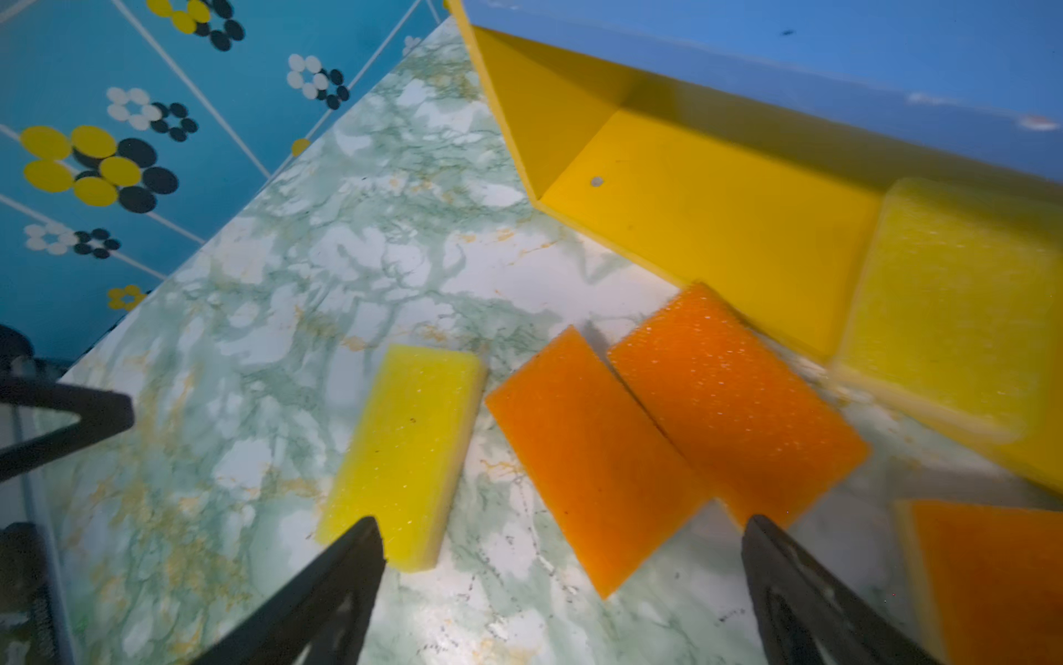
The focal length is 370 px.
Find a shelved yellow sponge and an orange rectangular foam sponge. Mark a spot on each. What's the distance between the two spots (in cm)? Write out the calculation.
Shelved yellow sponge: at (400, 469), depth: about 21.8 cm
Orange rectangular foam sponge: at (618, 486), depth: about 18.7 cm
Offset in the image plane: about 12.2 cm
Depth offset = 21.8 - 18.7 = 3.1 cm
Distance = sqrt(offset in the image plane^2 + depth offset^2) = sqrt(12.2^2 + 3.1^2) = 12.6 cm
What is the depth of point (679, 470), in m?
0.183
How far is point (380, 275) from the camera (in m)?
0.318
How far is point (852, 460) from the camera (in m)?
0.168
